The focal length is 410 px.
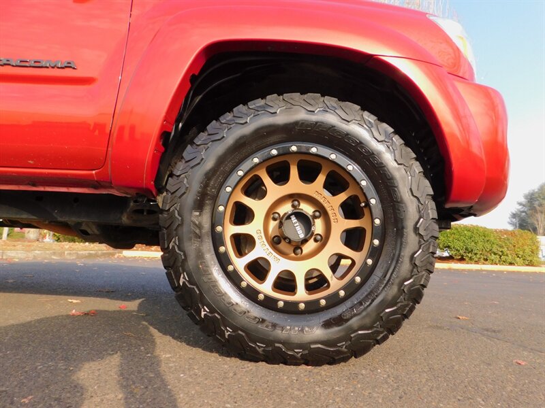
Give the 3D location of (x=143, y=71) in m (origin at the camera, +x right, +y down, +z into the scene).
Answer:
(-0.53, -0.54, 1.70)

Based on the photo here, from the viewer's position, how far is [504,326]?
2.87 metres

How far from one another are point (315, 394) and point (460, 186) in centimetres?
103

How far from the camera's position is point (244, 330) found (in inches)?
64.4

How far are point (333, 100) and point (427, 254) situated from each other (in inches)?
29.7

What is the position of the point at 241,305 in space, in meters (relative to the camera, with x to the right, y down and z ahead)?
(-0.13, 0.41, 1.68)

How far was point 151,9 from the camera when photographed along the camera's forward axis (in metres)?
1.80

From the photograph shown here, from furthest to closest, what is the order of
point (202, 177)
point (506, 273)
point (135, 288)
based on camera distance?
point (506, 273) > point (135, 288) > point (202, 177)

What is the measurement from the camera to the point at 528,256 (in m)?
13.9

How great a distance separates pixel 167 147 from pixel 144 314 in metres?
1.18

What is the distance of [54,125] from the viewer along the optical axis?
1.70 m

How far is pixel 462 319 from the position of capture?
3014 mm

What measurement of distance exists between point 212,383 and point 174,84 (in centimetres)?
115

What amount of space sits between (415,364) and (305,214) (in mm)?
781

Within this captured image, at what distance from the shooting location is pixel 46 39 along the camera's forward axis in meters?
1.76

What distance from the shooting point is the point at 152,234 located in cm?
267

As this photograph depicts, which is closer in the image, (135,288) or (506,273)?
(135,288)

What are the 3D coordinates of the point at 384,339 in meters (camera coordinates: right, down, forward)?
(0.45, 0.55, 1.67)

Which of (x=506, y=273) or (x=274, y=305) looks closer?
(x=274, y=305)

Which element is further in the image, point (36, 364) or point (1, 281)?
point (1, 281)

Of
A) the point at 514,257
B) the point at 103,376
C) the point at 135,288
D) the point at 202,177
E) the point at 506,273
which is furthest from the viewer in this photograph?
the point at 514,257

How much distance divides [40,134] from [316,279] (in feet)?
4.66

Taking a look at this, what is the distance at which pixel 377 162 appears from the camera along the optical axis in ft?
5.60
